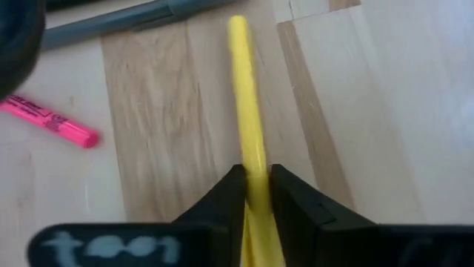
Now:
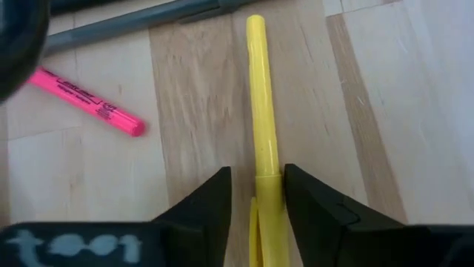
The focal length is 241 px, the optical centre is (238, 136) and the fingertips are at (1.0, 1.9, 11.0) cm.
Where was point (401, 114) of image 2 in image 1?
[349, 117]
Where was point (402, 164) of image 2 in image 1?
[352, 164]
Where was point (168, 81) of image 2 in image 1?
[122, 90]
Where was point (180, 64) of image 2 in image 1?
[134, 73]
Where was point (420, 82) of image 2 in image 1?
[366, 86]
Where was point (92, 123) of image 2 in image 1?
[40, 136]
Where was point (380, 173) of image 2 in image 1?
[332, 174]
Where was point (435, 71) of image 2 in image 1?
[380, 75]
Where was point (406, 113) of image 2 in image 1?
[354, 116]
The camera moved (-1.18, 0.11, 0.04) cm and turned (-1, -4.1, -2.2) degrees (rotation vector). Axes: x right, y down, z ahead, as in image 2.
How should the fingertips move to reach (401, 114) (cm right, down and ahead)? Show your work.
Same point in image 1: (349, 117)
Lens distortion: small
With the camera's turn undone = (349, 117) rotated by (1, 4.1, 2.2) degrees = (372, 117)
Parallax in x = 372 - 401 = -29 px
Pixels from centre = 372 - 238 = 134 px
Depth = (focal length * move right - pixels from centre * move ahead) / parallax = (241 * (-1.18) - 134 * 0.04) / (-29) = (-284.38 - 5.36) / (-29) = -289.74 / (-29) = 10.0 cm
Right of the camera = (x - centre x) * depth / focal length = (401 - 238) * 10.0 / 241 = 6.8 cm
Down from the camera = (y - centre y) * depth / focal length = (114 - 136) * 10.0 / 241 = -0.9 cm
Offset = (right, down, depth) - fingertips = (6.8, -0.9, 10.0) - (1.0, 1.9, 11.0) = (5.8, -2.8, -1.0) cm
Between the fingers? no
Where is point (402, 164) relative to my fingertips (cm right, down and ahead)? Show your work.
Same point in image 1: (352, 164)
Lens distortion: small
With the camera's turn undone = (352, 164) rotated by (1, 4.1, 2.2) degrees = (372, 166)
Parallax in x = 372 - 402 = -30 px
Pixels from centre = 372 - 238 = 134 px
Depth = (focal length * move right - pixels from centre * move ahead) / parallax = (241 * (-1.18) - 134 * 0.04) / (-30) = (-284.38 - 5.36) / (-30) = -289.74 / (-30) = 9.7 cm
Right of the camera = (x - centre x) * depth / focal length = (402 - 238) * 9.7 / 241 = 6.6 cm
Down from the camera = (y - centre y) * depth / focal length = (164 - 136) * 9.7 / 241 = 1.1 cm
Offset = (right, down, depth) - fingertips = (6.6, 1.1, 9.7) - (1.0, 1.9, 11.0) = (5.6, -0.8, -1.3) cm
Between the fingers? no
